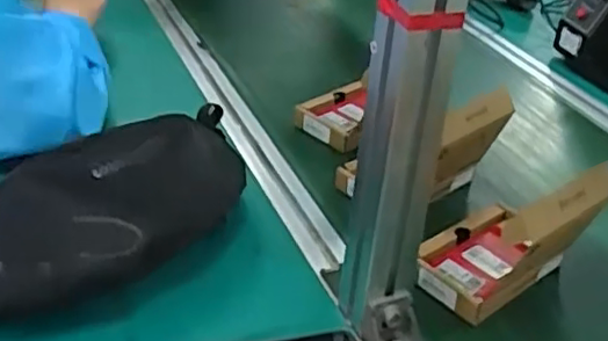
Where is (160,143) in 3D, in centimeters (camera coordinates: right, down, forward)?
(-12.5, -2.4, 65.6)

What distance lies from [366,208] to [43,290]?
23.8 cm

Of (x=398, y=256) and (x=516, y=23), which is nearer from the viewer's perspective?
(x=398, y=256)

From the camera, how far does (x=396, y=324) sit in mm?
561

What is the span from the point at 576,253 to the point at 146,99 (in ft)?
1.87

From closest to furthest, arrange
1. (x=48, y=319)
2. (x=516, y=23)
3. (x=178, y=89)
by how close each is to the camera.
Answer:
(x=48, y=319), (x=178, y=89), (x=516, y=23)

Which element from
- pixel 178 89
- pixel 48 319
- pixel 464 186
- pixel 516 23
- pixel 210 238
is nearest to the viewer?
pixel 48 319

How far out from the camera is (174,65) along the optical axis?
3.061 ft

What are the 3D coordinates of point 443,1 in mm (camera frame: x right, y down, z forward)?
(85, -103, 444)

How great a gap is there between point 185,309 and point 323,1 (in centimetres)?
78.2

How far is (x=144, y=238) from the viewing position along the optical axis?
60.0cm

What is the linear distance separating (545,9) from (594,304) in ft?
2.57

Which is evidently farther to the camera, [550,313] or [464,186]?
[464,186]

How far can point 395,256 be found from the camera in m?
0.56

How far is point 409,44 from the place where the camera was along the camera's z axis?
45.4 centimetres

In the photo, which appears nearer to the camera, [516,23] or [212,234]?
[212,234]

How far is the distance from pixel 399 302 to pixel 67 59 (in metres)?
0.38

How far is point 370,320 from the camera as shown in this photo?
21.61 inches

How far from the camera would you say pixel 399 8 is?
0.45 m

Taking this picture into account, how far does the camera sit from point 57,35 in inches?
27.06

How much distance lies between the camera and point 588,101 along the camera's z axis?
1.05 meters

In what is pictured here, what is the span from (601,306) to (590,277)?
0.03m

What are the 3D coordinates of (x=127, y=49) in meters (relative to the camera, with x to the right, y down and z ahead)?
(-0.224, -0.154, 0.943)
